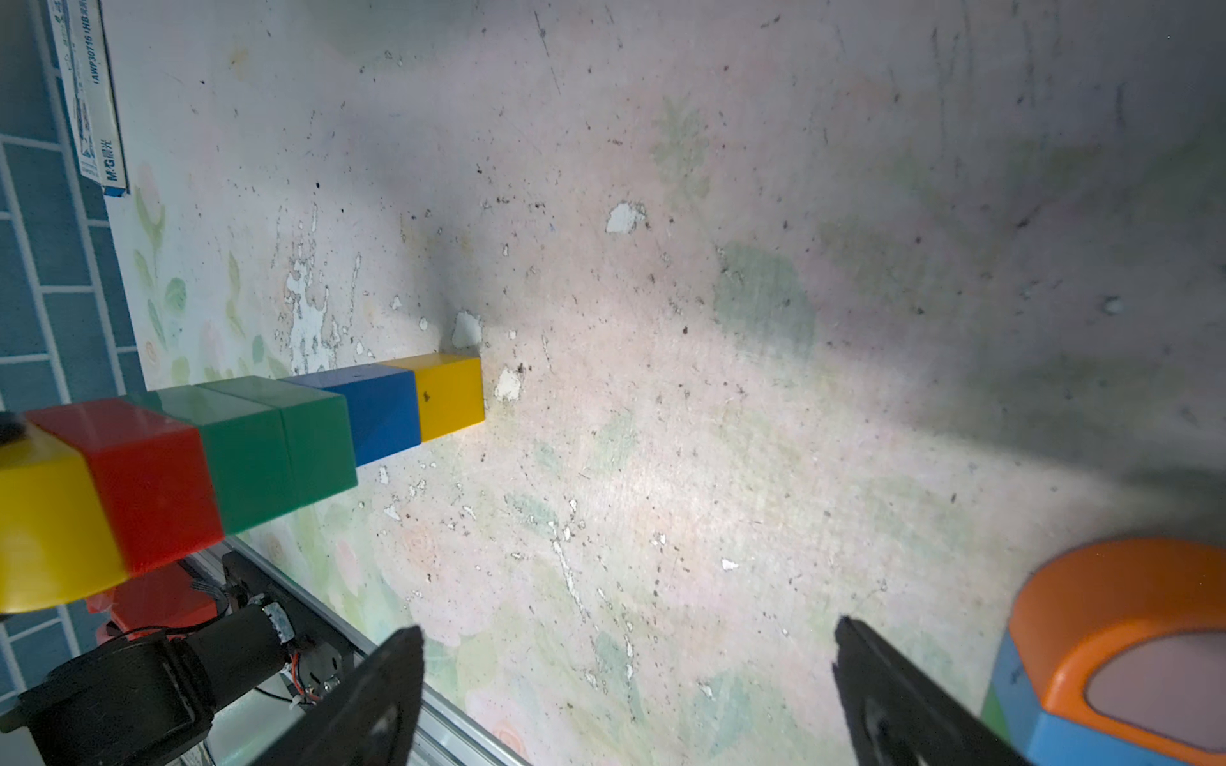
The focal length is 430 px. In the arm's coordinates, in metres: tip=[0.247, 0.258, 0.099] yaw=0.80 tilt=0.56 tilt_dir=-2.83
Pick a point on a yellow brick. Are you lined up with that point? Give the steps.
Yellow brick: at (449, 400)
Where the gripper would land: (729, 490)
Gap right in the image ≈ -0.129 m
Gap up in the image ≈ 0.024 m
Image right, in the arm's axes = (cos(yaw), sin(yaw)) = (cos(0.80), sin(0.80)) = (0.697, 0.717)
Image up, in the arm's axes = (-sin(yaw), cos(yaw)) = (-0.717, 0.697)
Move = gap right × image right + gap up × image up = -0.129 × (0.697, 0.717) + 0.024 × (-0.717, 0.697) = (-0.107, -0.076) m
New position = tip + move = (0.247, 0.258) + (-0.107, -0.076) = (0.140, 0.182) m
Length of the move = √((-0.107)² + (-0.076)²) = 0.131 m
Lined up (within 0.02 m)? 0.131 ≥ 0.02, so no
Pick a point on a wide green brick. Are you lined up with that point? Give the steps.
Wide green brick: at (240, 429)
Where the gripper would land: (729, 490)
Gap right in the image ≈ -0.114 m
Gap up in the image ≈ 0.034 m
Image right, in the arm's axes = (cos(yaw), sin(yaw)) = (cos(0.80), sin(0.80)) = (0.697, 0.717)
Image up, in the arm's axes = (-sin(yaw), cos(yaw)) = (-0.717, 0.697)
Move = gap right × image right + gap up × image up = -0.114 × (0.697, 0.717) + 0.034 × (-0.717, 0.697) = (-0.104, -0.058) m
New position = tip + move = (0.247, 0.258) + (-0.104, -0.058) = (0.143, 0.200) m
Length of the move = √((-0.104)² + (-0.058)²) = 0.119 m
Lined up (within 0.02 m)? 0.119 ≥ 0.02, so no
